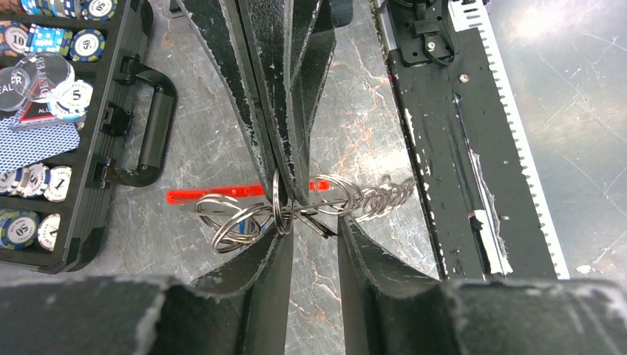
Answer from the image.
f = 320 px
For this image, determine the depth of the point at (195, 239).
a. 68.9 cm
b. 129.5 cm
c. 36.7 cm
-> c
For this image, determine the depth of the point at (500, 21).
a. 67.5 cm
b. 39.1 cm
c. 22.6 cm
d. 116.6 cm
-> b
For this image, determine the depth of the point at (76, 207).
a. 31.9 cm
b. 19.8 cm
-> a
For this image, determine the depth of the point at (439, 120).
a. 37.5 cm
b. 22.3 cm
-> a
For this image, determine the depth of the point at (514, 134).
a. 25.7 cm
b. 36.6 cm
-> b
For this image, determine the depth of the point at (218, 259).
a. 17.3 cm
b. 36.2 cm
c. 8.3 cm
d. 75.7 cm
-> b
